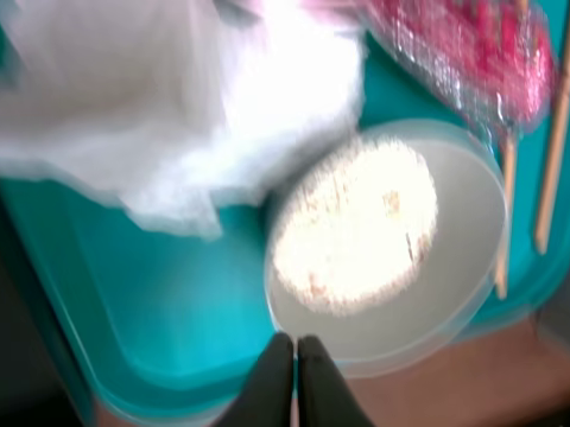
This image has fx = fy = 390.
**What distance along the pointing axis separates the jaws from the teal tray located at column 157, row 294?**
8.6 cm.

**Compute the lateral displacement of the teal tray from the center of the fingertips.**
7.0 cm to the left.

